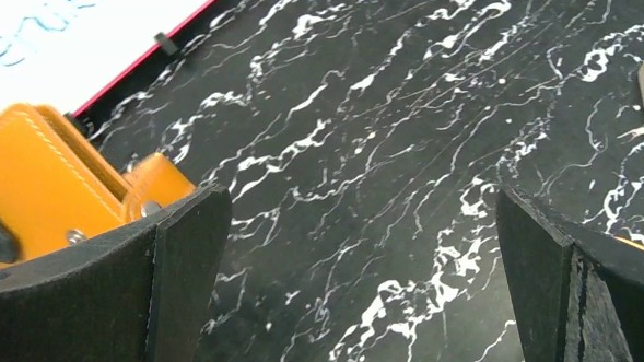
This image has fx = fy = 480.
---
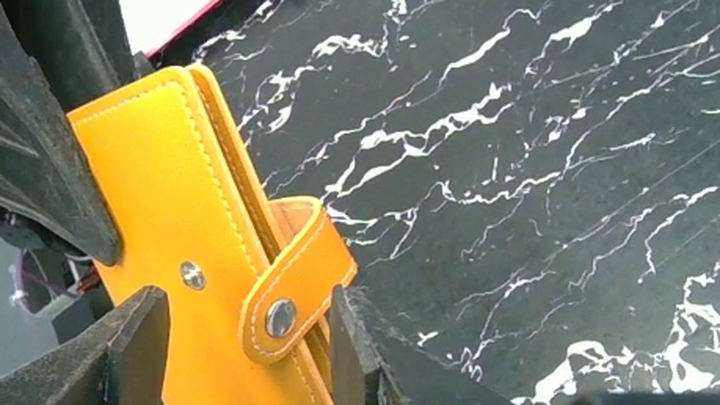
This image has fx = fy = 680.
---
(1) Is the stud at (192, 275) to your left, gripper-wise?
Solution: Yes.
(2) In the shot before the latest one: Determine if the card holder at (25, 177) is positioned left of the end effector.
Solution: Yes.
